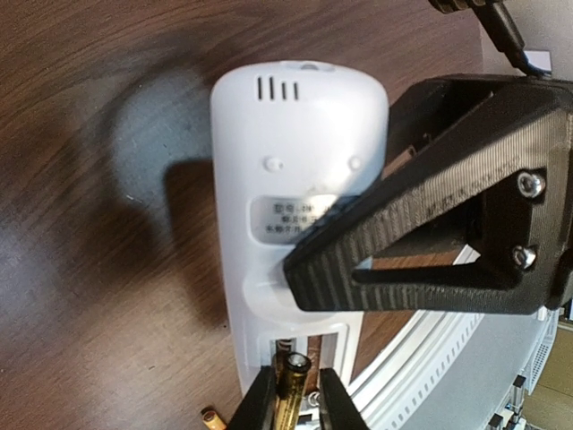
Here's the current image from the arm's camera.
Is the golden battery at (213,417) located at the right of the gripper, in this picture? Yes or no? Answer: No
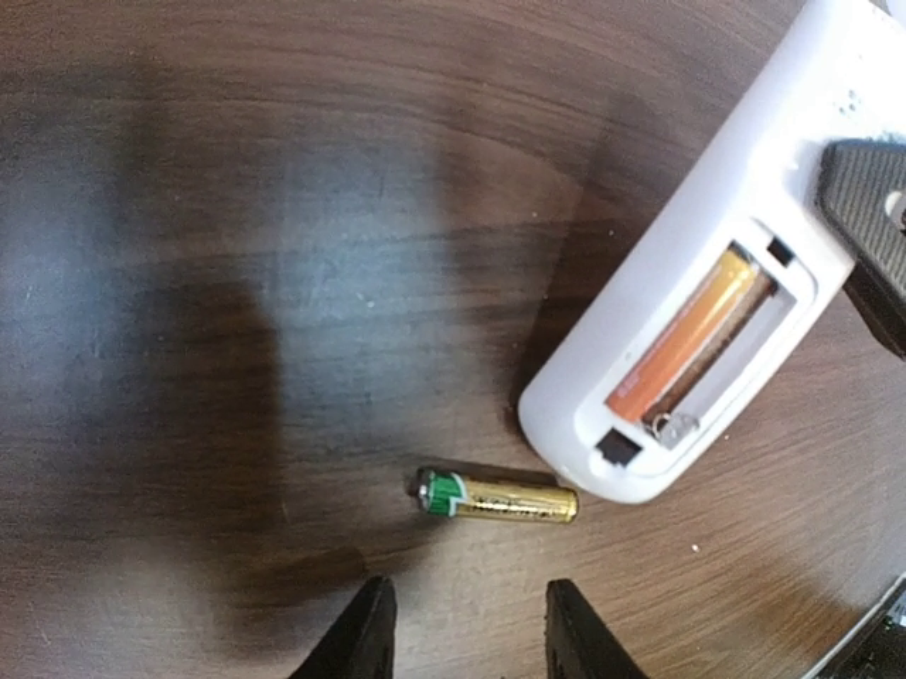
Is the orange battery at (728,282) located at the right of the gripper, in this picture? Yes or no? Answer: Yes
